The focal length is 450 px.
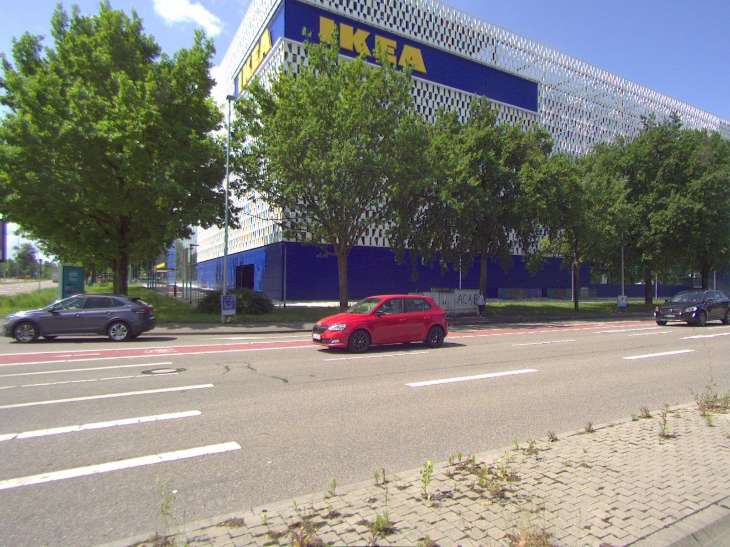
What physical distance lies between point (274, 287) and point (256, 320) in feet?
59.1

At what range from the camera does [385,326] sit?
39.1ft

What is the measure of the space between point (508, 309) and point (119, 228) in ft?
78.7

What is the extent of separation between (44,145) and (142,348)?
47.6 ft

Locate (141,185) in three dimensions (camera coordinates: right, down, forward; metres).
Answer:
(-10.92, -4.14, 22.17)

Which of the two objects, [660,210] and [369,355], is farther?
[660,210]

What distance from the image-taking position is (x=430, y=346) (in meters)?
11.8

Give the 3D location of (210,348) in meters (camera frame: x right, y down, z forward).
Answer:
(-3.96, 1.84, 11.56)

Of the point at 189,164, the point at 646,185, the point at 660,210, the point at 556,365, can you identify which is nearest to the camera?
the point at 556,365

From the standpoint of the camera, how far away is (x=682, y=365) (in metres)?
8.30

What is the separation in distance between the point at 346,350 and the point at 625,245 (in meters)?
40.5

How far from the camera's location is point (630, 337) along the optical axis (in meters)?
13.5

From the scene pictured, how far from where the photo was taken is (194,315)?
21.0 metres

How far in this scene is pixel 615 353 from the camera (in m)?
10.1

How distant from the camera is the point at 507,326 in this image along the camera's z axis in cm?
1849

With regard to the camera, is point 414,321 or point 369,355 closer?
point 369,355

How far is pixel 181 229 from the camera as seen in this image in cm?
2189

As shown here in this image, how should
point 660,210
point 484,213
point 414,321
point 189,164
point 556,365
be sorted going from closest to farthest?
point 556,365 → point 414,321 → point 189,164 → point 484,213 → point 660,210

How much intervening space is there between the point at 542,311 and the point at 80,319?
83.9 feet

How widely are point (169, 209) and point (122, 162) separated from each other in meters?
6.07

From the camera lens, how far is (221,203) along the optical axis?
81.3 feet

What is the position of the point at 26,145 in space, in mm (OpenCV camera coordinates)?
(-13765, -5002, 18594)
